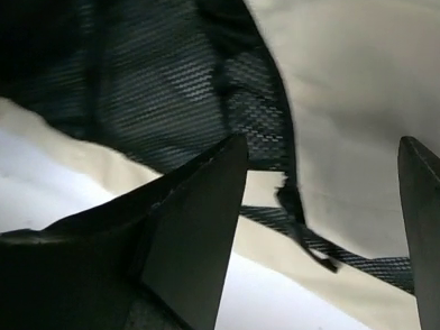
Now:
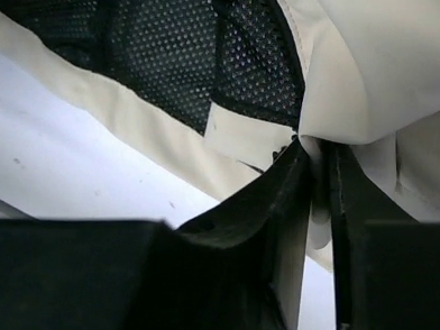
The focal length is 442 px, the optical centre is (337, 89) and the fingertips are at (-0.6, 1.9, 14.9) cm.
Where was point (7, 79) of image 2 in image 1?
[17, 154]
